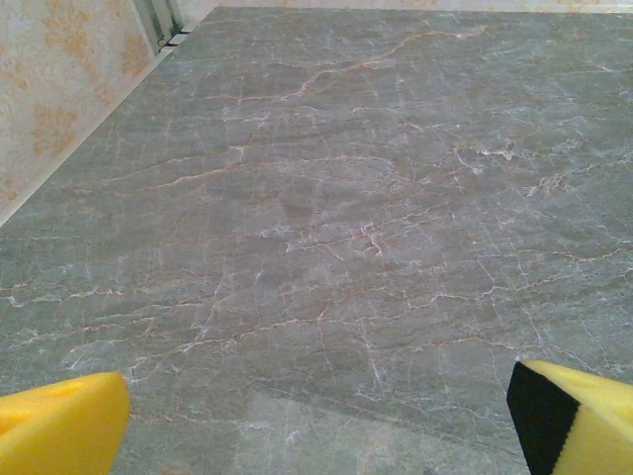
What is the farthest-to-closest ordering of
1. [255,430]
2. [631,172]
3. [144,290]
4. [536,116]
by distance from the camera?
[536,116] > [631,172] > [144,290] > [255,430]

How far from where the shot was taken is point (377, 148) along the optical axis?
0.845ft

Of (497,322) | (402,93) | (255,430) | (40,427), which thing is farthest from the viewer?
(402,93)

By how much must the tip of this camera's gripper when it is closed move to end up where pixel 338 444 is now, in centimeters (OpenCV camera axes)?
(0.9, 4.5, 5.5)

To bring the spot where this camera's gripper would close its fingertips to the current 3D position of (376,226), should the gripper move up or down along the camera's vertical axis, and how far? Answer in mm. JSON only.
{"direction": "up", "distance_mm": 41}

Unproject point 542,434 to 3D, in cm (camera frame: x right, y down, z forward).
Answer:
(4.8, 4.1, 8.0)

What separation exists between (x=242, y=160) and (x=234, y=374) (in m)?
0.144

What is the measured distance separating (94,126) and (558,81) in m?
0.358

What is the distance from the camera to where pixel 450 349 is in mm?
169

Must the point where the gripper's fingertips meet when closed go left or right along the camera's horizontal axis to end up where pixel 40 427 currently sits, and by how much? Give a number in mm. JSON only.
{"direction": "left", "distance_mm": 49}

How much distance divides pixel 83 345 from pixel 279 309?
95 millimetres

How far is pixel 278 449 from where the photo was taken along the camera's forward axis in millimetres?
150

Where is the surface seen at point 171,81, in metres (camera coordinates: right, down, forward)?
(-0.122, -0.137, 0.337)

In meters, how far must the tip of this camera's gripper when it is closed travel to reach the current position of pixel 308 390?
0.075

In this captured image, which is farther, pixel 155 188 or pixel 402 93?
pixel 402 93

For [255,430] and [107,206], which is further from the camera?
[107,206]

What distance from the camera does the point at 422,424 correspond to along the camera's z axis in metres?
0.151

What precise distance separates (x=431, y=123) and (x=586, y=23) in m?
0.208

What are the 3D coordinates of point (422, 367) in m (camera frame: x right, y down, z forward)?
(0.047, 0.055, 0.165)

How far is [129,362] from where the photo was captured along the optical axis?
17.7 cm

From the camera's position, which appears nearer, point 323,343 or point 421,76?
point 323,343

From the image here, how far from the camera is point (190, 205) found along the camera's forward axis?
9.38 inches

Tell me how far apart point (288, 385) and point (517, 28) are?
0.367m

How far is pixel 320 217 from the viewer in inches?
8.80

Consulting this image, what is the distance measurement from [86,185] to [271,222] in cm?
13.4

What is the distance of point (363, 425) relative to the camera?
0.501ft

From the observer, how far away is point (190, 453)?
151 mm
